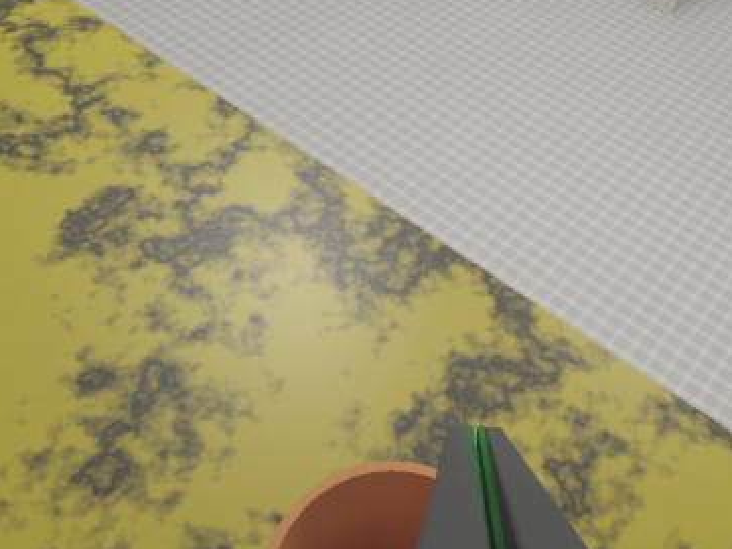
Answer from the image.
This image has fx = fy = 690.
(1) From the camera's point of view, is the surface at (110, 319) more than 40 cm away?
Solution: no
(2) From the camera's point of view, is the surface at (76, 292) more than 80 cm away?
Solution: no
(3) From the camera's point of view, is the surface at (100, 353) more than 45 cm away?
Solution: no
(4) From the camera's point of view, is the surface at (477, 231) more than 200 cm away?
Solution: no
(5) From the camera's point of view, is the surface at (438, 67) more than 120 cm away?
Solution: yes
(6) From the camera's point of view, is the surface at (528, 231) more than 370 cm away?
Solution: no
